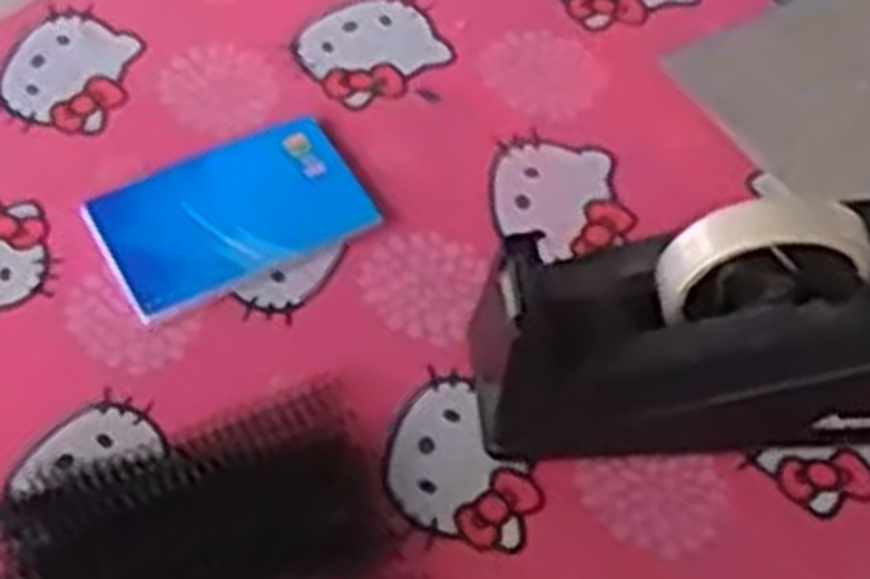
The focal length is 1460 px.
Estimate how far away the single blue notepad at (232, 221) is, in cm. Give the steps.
Edge pixels: (109, 267), (352, 167)
True size ≈ 13.0 cm
Size in pixels = √((352 − 109)² + (267 − 167)²) = 263 px
Depth = focal length × true size ÷ size in pixels = 1460 × 13.0 ÷ 263 = 72.2 cm
